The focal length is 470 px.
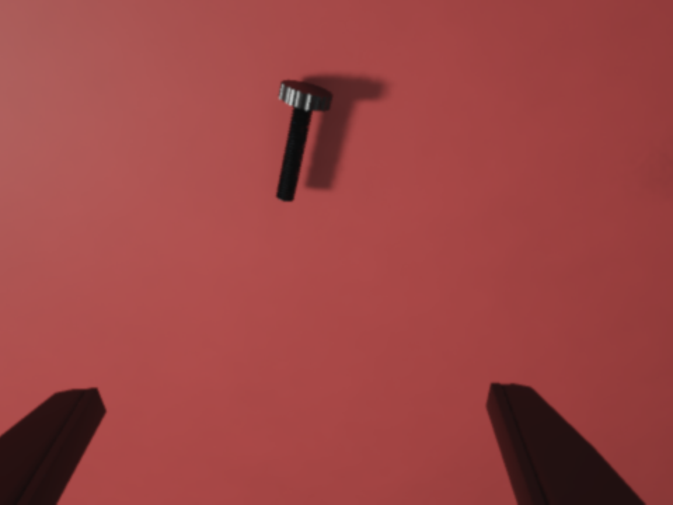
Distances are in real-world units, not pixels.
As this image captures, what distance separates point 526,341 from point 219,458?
0.197m

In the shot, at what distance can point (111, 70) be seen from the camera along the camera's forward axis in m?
0.176

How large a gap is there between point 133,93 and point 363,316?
14.0 centimetres

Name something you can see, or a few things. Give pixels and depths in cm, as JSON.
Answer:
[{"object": "bolt", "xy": [299, 126], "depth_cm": 17.3}]

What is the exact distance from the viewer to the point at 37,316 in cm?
23.5

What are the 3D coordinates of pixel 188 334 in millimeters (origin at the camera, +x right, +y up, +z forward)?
(-75, -42, 241)

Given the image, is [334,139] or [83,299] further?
[83,299]

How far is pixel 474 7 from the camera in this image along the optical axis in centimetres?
16.3

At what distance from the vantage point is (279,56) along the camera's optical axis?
17.2cm

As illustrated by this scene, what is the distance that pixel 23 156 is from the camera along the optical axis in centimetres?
19.3

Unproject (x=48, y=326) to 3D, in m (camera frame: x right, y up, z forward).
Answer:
(-0.144, -0.037, 0.239)

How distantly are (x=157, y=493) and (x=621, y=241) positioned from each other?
314 mm

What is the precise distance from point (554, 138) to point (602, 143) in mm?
20

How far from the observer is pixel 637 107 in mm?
180

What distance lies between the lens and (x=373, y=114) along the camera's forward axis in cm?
18.3

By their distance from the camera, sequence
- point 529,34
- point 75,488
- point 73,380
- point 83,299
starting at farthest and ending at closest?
1. point 75,488
2. point 73,380
3. point 83,299
4. point 529,34

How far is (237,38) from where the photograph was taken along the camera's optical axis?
0.556ft

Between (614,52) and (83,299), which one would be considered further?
(83,299)
